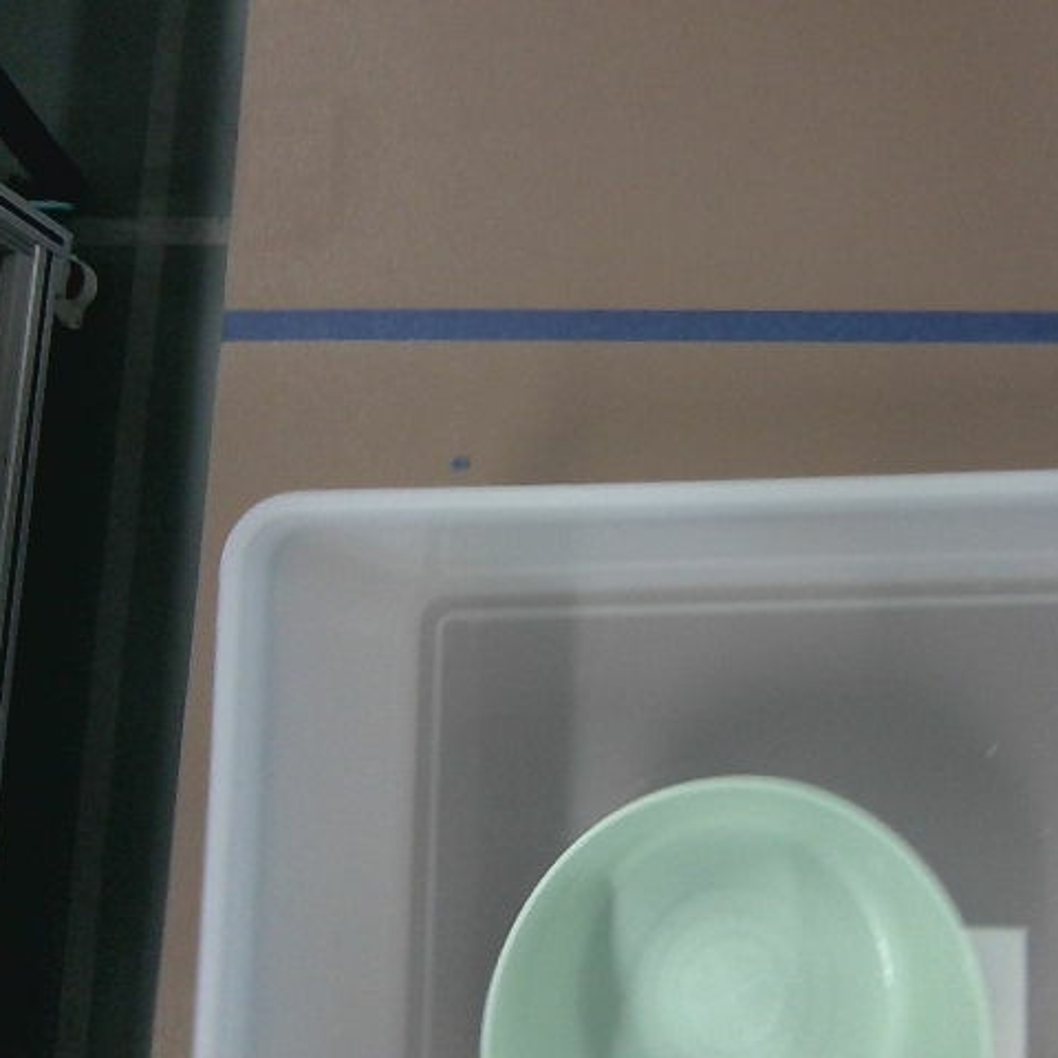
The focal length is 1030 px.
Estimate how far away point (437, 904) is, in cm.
29.2
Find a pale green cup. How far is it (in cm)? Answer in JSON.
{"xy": [746, 915], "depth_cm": 28.7}
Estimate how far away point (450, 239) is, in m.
0.32
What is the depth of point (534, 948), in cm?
26.8
